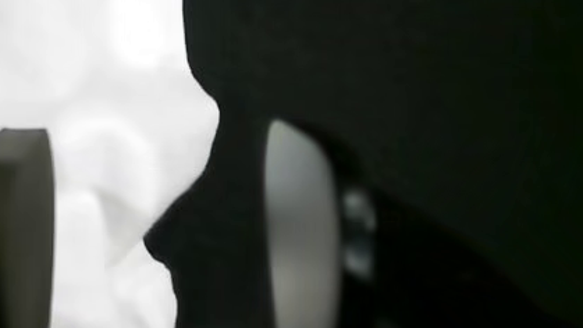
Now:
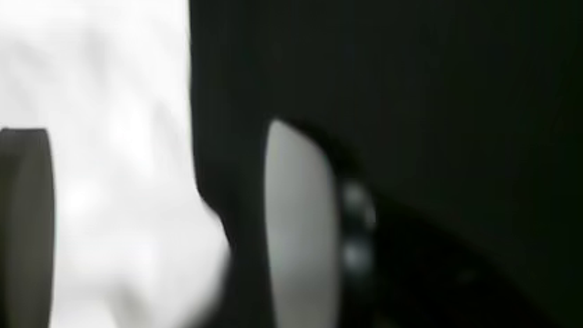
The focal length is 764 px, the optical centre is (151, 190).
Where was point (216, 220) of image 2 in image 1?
[208, 97]
